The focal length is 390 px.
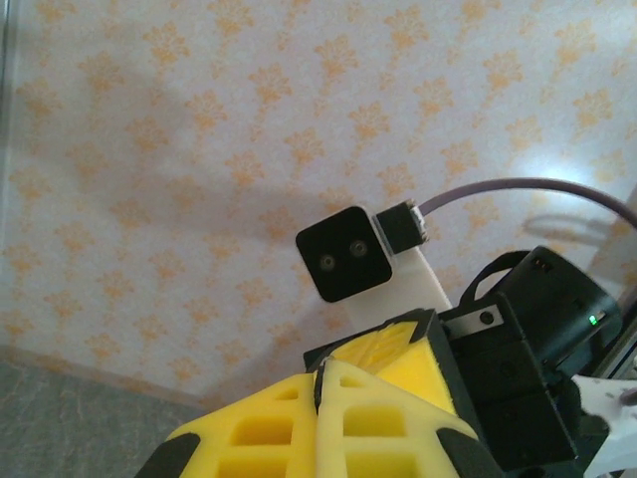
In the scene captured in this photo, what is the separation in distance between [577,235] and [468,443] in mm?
681

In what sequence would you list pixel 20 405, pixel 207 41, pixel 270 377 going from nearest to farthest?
1. pixel 207 41
2. pixel 20 405
3. pixel 270 377

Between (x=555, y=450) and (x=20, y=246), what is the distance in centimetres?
70.9

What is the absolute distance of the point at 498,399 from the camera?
0.158m

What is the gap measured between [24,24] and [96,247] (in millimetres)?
306

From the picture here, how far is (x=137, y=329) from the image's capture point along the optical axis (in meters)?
0.655

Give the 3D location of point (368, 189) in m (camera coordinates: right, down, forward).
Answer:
(0.081, -0.074, 0.580)

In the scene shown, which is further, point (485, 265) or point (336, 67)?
point (485, 265)

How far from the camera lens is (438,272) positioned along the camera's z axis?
630mm

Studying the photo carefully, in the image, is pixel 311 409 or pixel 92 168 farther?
pixel 92 168

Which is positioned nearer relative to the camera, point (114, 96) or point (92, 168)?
point (114, 96)

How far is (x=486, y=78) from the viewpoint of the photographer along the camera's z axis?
1.724 feet

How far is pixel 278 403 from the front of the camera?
78 millimetres

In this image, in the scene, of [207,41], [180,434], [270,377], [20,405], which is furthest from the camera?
[270,377]

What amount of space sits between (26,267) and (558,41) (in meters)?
0.838

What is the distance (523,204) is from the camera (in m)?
0.594

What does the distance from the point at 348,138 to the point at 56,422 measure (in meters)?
0.576

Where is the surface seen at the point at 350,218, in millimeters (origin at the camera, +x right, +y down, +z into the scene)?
(18, -10, 191)

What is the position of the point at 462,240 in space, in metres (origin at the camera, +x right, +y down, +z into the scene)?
(0.233, 0.001, 0.612)

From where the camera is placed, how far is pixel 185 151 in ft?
1.818

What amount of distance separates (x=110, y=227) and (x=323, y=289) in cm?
50.3

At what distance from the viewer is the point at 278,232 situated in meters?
0.600

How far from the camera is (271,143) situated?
1.813ft
